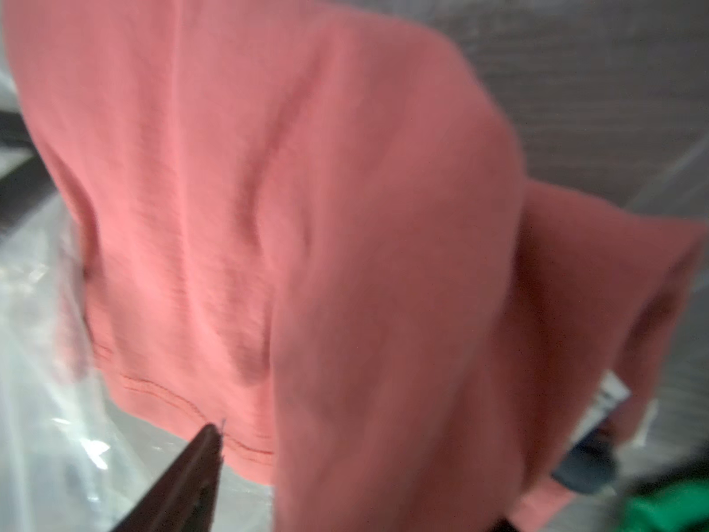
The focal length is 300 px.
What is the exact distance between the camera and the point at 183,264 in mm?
100

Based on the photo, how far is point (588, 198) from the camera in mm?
77

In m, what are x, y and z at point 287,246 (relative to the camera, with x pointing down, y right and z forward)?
(-0.005, -0.019, 0.082)

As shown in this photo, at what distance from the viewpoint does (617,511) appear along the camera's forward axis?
0.105 m

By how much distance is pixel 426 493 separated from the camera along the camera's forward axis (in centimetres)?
7.0

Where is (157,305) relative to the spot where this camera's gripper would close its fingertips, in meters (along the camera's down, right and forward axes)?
(-0.036, -0.070, 0.017)

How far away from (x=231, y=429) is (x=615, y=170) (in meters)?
0.153

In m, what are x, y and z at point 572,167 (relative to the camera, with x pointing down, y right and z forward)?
(-0.021, 0.051, 0.075)

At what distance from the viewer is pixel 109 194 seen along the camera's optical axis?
9.7cm

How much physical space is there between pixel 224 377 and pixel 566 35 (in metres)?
0.139

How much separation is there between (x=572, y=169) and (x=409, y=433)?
70mm

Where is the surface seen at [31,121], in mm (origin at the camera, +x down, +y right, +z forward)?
(-48, -116, 96)

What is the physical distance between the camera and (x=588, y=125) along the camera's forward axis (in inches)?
2.81

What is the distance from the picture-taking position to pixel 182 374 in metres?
0.128

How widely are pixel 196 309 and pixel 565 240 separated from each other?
11.5 centimetres

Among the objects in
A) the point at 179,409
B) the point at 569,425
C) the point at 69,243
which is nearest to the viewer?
the point at 569,425

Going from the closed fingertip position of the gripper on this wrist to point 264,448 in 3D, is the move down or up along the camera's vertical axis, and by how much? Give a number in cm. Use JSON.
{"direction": "down", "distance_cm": 2.1}

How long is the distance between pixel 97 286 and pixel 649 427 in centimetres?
20.7

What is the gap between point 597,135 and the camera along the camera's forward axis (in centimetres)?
7.2

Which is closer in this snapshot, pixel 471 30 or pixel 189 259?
pixel 471 30

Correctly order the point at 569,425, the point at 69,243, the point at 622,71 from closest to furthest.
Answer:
the point at 622,71 < the point at 569,425 < the point at 69,243

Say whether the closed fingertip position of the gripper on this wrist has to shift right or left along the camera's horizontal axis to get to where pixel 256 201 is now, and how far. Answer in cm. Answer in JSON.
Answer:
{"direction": "left", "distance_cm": 1.9}

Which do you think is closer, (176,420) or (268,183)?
(268,183)

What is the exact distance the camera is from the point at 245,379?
0.111 meters

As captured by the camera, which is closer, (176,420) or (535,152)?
(535,152)

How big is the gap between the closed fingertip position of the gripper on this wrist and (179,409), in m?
0.090

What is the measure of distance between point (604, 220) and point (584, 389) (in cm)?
4.2
